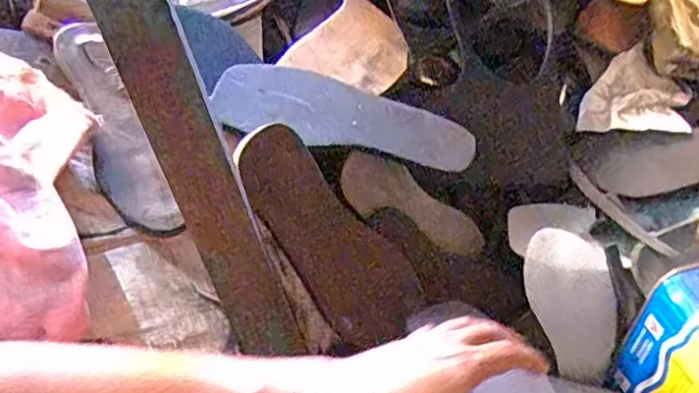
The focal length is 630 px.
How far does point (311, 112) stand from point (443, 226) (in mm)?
180

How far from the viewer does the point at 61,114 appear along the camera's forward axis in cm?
50.7

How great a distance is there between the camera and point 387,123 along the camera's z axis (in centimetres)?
61.3

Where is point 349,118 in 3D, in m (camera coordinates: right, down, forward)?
(0.000, -0.075, 0.599)

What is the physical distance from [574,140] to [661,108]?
11.2 centimetres

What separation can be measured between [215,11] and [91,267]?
1.016ft

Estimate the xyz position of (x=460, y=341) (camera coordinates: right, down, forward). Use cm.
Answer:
(7.7, 10.0, 43.3)

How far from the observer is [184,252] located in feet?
1.67

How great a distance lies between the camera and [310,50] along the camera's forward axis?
2.123 feet

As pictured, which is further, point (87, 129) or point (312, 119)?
point (312, 119)

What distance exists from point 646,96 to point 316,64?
0.38 meters

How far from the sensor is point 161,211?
1.630 ft

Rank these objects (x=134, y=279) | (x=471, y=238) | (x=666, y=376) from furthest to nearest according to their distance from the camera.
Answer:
(x=471, y=238)
(x=666, y=376)
(x=134, y=279)

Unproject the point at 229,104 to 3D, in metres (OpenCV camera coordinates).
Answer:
(-0.112, -0.085, 0.582)

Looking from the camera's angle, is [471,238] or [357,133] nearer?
[357,133]

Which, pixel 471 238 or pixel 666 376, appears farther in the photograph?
pixel 471 238

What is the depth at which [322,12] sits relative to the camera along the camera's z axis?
70.1 cm

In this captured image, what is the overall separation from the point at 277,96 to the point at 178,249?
17.9 centimetres

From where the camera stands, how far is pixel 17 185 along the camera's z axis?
0.46m

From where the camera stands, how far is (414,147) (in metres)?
0.61

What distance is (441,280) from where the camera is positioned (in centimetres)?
64.9

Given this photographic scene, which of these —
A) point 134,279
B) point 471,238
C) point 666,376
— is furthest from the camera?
point 471,238

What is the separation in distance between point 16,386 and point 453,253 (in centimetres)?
43.6
